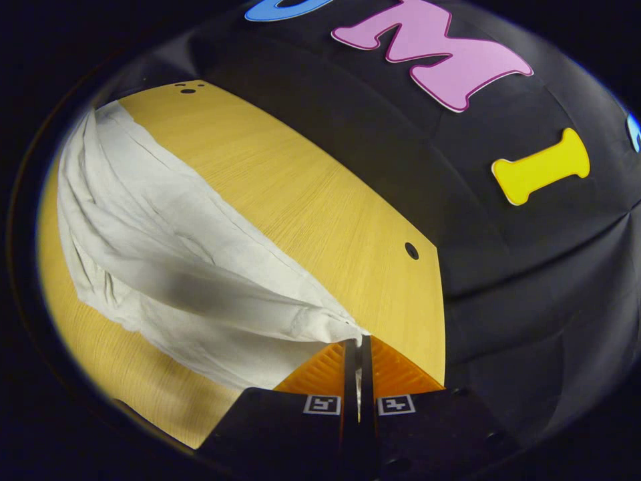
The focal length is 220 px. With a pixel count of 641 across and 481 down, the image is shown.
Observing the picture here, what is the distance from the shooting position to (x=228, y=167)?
32.8 centimetres

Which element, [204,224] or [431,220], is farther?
[431,220]

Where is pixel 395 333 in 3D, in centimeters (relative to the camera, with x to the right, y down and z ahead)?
(12.0, 17.7, 30.8)

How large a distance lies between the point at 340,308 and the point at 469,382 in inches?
25.50

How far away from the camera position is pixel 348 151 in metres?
0.50

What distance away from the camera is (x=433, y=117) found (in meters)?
0.33

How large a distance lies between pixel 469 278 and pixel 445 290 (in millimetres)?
101

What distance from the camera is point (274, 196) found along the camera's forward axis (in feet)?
1.14

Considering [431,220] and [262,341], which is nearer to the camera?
[262,341]

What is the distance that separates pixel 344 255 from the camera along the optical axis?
0.36m

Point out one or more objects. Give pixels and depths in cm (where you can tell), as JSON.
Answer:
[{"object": "trousers", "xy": [154, 247]}, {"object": "table", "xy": [301, 194], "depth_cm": 39.3}, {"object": "black booth wall", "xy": [528, 280], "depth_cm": 43.9}]

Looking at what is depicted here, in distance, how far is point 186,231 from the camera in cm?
22.0

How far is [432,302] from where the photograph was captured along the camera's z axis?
1.416 feet

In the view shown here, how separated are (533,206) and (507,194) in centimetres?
10.5

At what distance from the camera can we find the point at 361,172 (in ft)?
1.76

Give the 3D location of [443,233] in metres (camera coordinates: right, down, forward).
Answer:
(0.380, -0.027, 0.584)

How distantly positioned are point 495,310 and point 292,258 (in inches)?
26.75
